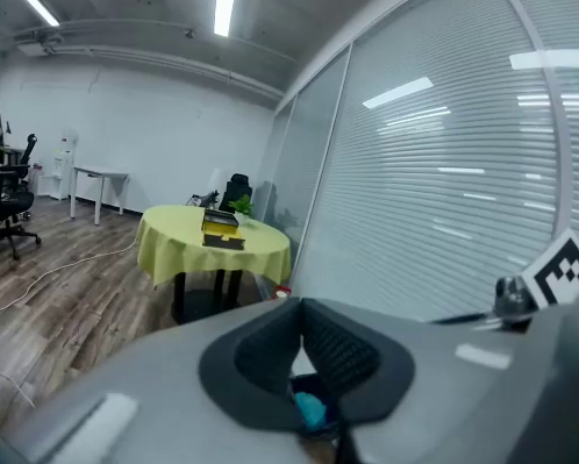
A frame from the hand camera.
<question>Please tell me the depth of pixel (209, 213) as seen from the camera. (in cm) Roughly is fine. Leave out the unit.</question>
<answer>108</answer>
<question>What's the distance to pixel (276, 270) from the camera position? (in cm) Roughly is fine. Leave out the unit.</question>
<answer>102</answer>
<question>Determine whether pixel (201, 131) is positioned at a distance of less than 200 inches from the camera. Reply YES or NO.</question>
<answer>YES</answer>
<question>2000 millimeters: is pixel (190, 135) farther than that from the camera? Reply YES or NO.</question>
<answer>YES</answer>
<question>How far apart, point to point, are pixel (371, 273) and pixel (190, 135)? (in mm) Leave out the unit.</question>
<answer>3591</answer>
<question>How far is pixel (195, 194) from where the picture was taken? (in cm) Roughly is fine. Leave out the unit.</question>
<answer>306</answer>
